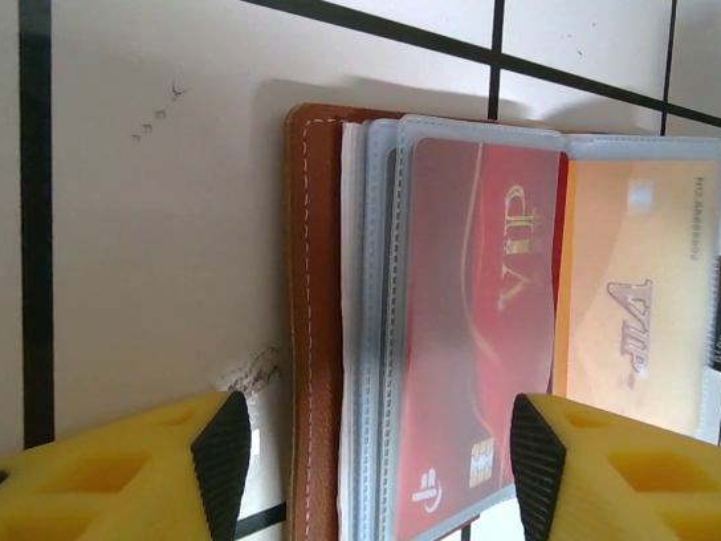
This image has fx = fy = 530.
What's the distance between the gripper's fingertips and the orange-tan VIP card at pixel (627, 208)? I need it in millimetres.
98 mm.

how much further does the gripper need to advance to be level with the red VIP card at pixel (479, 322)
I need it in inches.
1.1 in.

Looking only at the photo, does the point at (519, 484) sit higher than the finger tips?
Nope.

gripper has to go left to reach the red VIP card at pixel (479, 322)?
Nope.

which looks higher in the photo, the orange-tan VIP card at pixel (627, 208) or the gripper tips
The orange-tan VIP card at pixel (627, 208).

